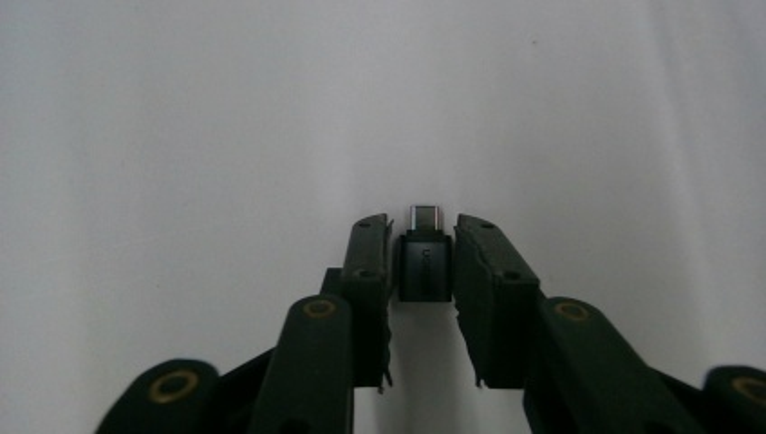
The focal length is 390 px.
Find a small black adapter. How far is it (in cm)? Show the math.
Position in the image: (425, 264)
Opposite edges: (400, 254), (450, 254)
Size in the image = 450 − 400 = 50 px
Actual size ≈ 1.2 cm
Depth = focal length × actual size / size in the image = 390 × 1.2 / 50 = 9.4 cm
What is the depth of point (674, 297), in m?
0.111
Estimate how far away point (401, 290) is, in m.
0.107
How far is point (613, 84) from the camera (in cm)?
11.7
